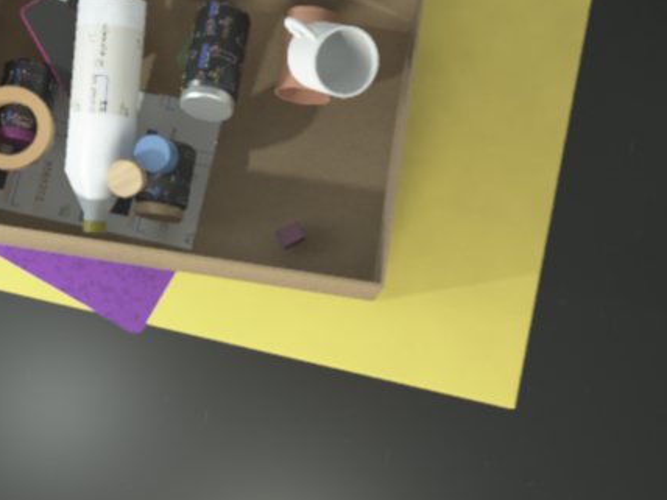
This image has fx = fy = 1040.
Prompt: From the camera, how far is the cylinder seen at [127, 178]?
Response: 1.32 meters

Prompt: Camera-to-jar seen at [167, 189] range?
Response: 1.39 meters

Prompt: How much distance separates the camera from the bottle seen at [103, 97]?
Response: 1.33 meters

